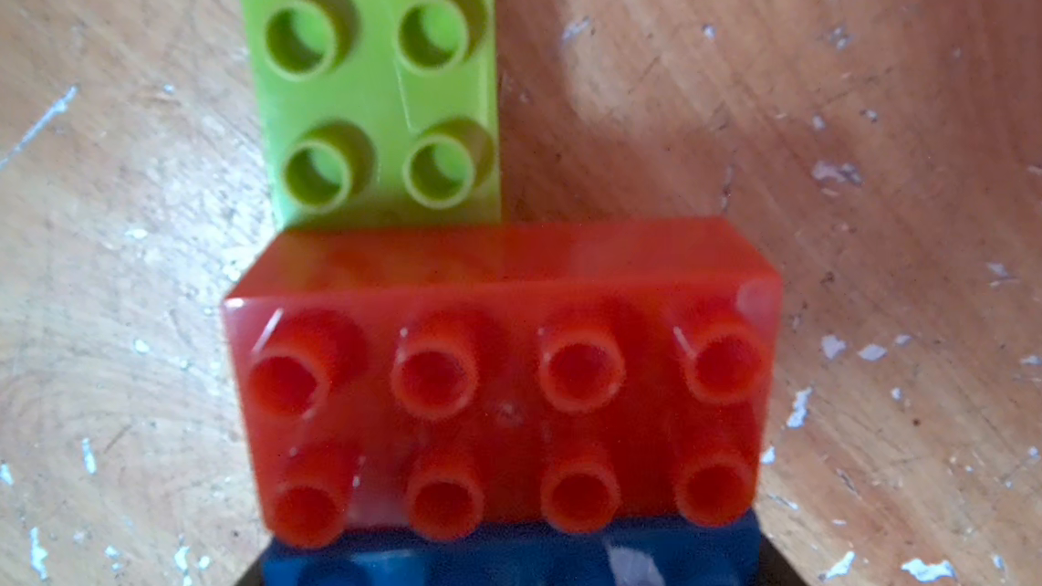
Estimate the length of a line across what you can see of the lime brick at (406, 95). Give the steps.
Real size ≈ 3.1 cm
Opposite edges: (258, 100), (496, 92)
Size in the image = √((496 − 258)² + (100 − 92)²) = 238 px
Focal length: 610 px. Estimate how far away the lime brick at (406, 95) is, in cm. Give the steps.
Distance = focal length × real size ÷ size in the image = 610 × 3.1 ÷ 238 = 7.9 cm
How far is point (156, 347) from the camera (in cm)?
11.2
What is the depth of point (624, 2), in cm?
9.7
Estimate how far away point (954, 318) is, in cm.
11.7
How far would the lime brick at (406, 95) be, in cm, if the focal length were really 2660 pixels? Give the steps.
Distance = focal length × real size ÷ size in the image = 2660 × 3.1 ÷ 238 = 34.6 cm
